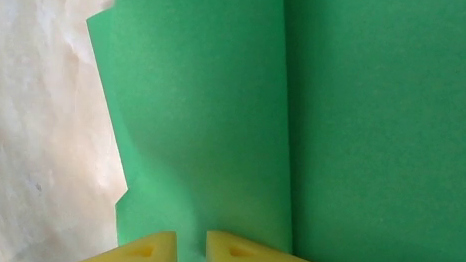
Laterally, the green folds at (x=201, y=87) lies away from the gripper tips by 0.1cm right.
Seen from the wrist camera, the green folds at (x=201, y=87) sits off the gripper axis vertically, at 4.4cm up.
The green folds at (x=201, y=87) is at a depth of 7.0cm.
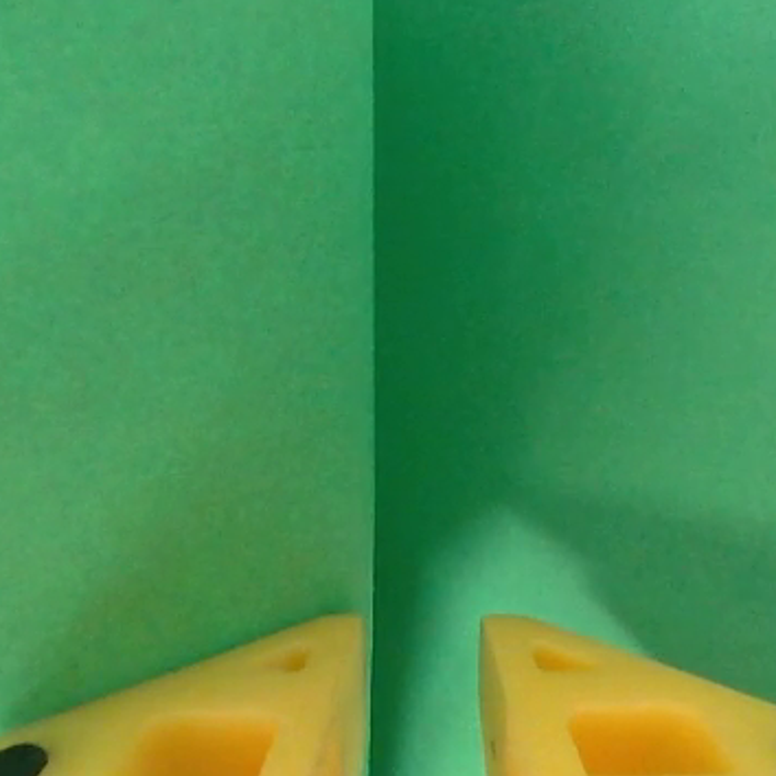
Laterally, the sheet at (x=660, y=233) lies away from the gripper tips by 2.5cm right.
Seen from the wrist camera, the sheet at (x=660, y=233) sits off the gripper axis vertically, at 4.2cm up.
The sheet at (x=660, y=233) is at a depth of 9.0cm.
